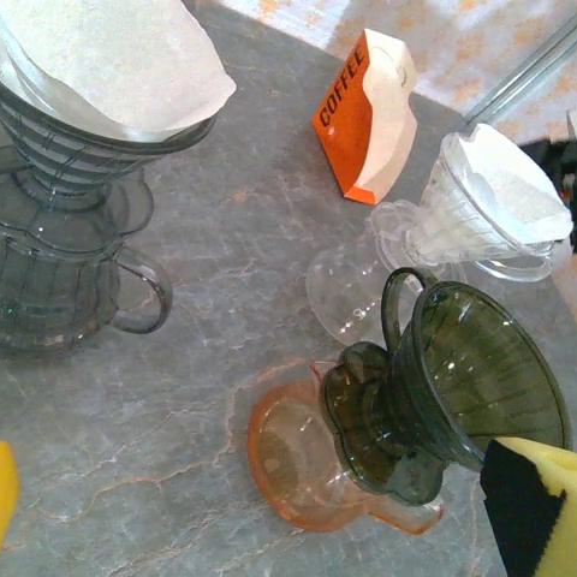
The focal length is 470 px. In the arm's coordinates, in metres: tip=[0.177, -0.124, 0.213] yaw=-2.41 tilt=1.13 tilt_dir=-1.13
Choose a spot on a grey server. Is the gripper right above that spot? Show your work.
Grey server: pixel (21, 283)
Spot straight below the gripper: (46, 554)
Offset right in the image ≈ -0.050 m
Offset up in the image ≈ 0.115 m
Image right, in the arm's axes = (cos(yaw), sin(yaw)) = (cos(-2.41), sin(-2.41)) = (-0.744, -0.668)
Image up, in the arm's axes = (-sin(yaw), cos(yaw)) = (0.668, -0.744)
Move = offset right · image right + offset up · image up = -0.050 · (-0.744, -0.668) + 0.115 · (0.668, -0.744) = (0.114, -0.052) m
New position = tip + move = (0.177, -0.124) + (0.114, -0.052) = (0.291, -0.176) m
Distance to move = √(0.114² + (-0.052)²) = 0.125 m
Lined up (within 0.02 m)? 0.125 ≥ 0.02, so no
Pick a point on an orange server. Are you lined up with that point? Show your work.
Orange server: pixel (302, 475)
Spot straight below the gripper: (46, 554)
Offset right in the image ≈ 0.159 m
Offset up in the image ≈ 0.056 m
Image right, in the arm's axes = (cos(yaw), sin(yaw)) = (cos(-2.41), sin(-2.41)) = (-0.744, -0.668)
Image up, in the arm's axes = (-sin(yaw), cos(yaw)) = (0.668, -0.744)
Move = offset right · image right + offset up · image up = 0.159 · (-0.744, -0.668) + 0.056 · (0.668, -0.744) = (-0.081, -0.148) m
New position = tip + move = (0.177, -0.124) + (-0.081, -0.148) = (0.096, -0.272) m
Distance to move = √((-0.081)² + (-0.148)²) = 0.169 m
Lined up (within 0.02 m)? 0.169 ≥ 0.02, so no
